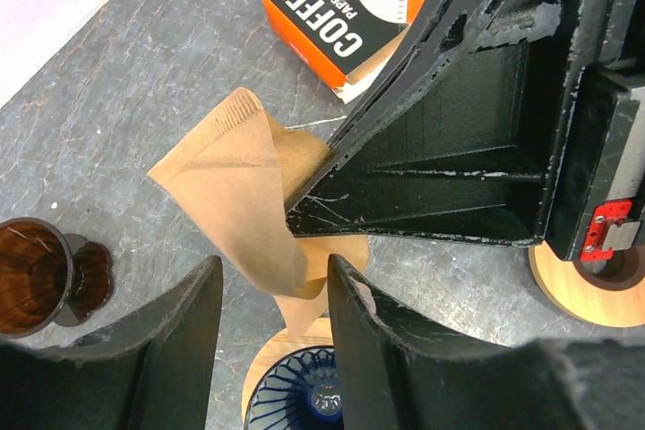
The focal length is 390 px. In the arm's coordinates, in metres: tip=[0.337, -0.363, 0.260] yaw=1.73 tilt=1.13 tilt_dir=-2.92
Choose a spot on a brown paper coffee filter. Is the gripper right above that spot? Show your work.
Brown paper coffee filter: pixel (233, 179)
Spot straight below the gripper: (273, 264)
Error right in the image ≈ -0.008 m
Error up in the image ≈ 0.025 m
Image right, in the arm's axes = (cos(yaw), sin(yaw)) = (cos(1.73), sin(1.73)) = (-0.159, 0.987)
Image up, in the arm's axes = (-sin(yaw), cos(yaw)) = (-0.987, -0.159)
Move = error right * image right + error up * image up = -0.008 * (-0.159, 0.987) + 0.025 * (-0.987, -0.159) = (-0.023, -0.012) m
Target = tip + move = (0.337, -0.363) + (-0.023, -0.012) = (0.314, -0.375) m
Length of the move = sqrt((-0.023)^2 + (-0.012)^2) = 0.026 m
Lined up (within 0.02 m)? 0.026 >= 0.02, so no
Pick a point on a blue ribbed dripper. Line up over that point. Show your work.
Blue ribbed dripper: pixel (313, 399)
Spot straight below the gripper: (273, 264)
Error right in the image ≈ 0.005 m
Error up in the image ≈ -0.080 m
Image right, in the arm's axes = (cos(yaw), sin(yaw)) = (cos(1.73), sin(1.73)) = (-0.159, 0.987)
Image up, in the arm's axes = (-sin(yaw), cos(yaw)) = (-0.987, -0.159)
Move = error right * image right + error up * image up = 0.005 * (-0.159, 0.987) + (-0.080) * (-0.987, -0.159) = (0.078, 0.018) m
Target = tip + move = (0.337, -0.363) + (0.078, 0.018) = (0.415, -0.345) m
Length of the move = sqrt(0.078^2 + 0.018^2) = 0.080 m
Lined up to begin with (within 0.02 m)? 0.080 >= 0.02, so no
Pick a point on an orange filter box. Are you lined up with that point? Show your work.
Orange filter box: pixel (349, 31)
Spot straight below the gripper: (273, 264)
Error right in the image ≈ 0.049 m
Error up in the image ≈ 0.242 m
Image right, in the arm's axes = (cos(yaw), sin(yaw)) = (cos(1.73), sin(1.73)) = (-0.159, 0.987)
Image up, in the arm's axes = (-sin(yaw), cos(yaw)) = (-0.987, -0.159)
Move = error right * image right + error up * image up = 0.049 * (-0.159, 0.987) + 0.242 * (-0.987, -0.159) = (-0.247, 0.010) m
Target = tip + move = (0.337, -0.363) + (-0.247, 0.010) = (0.090, -0.353) m
Length of the move = sqrt((-0.247)^2 + 0.010^2) = 0.247 m
Lined up (within 0.02 m)? 0.247 >= 0.02, so no
